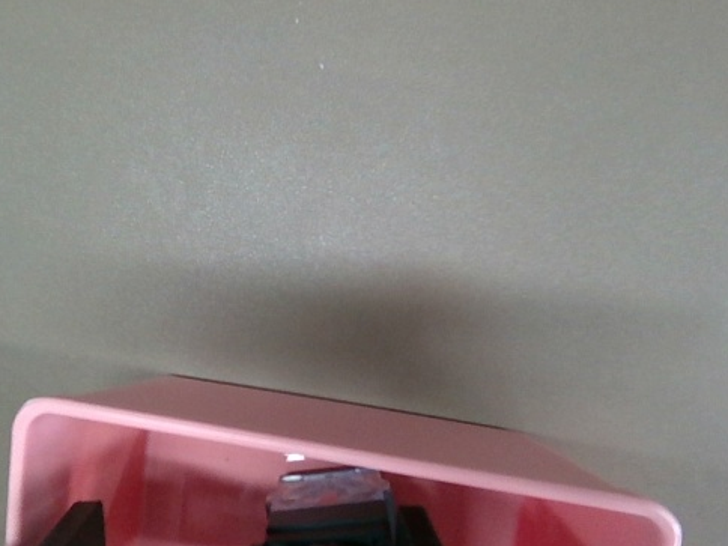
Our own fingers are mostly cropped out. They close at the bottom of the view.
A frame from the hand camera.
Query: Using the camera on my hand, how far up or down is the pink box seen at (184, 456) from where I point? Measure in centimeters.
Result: 0.7 cm up
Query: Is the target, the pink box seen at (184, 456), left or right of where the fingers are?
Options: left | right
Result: left
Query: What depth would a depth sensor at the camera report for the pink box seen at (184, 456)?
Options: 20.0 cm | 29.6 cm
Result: 20.0 cm
